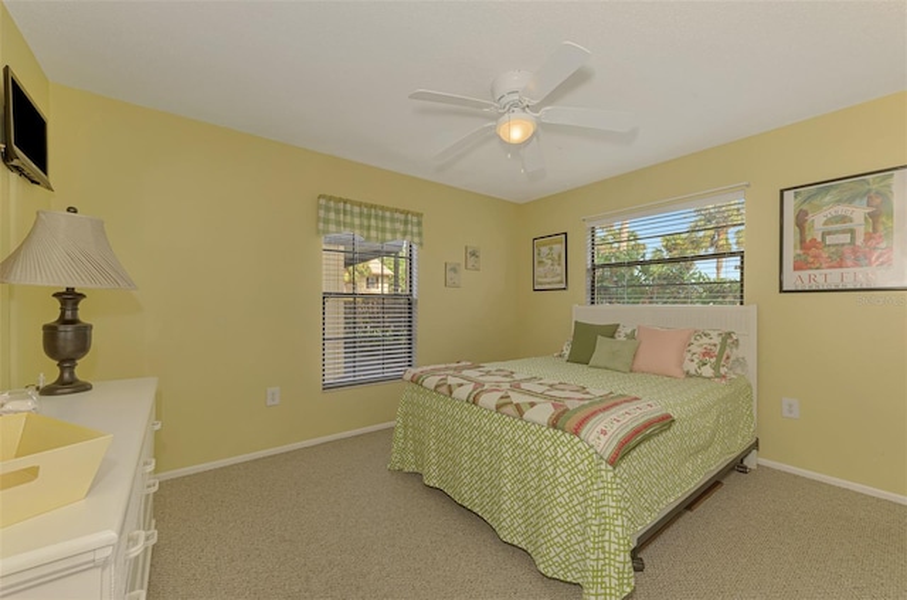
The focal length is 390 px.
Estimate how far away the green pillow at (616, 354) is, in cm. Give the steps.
Opposite edges: (593, 350), (635, 357)
True size ≈ 31.8 cm
Size in pixels = √((635 - 593)² + (357 - 350)²) = 43 px
Distance from the camera = focal length · true size / size in pixels = 390 · 31.8 / 43 = 288.4 cm
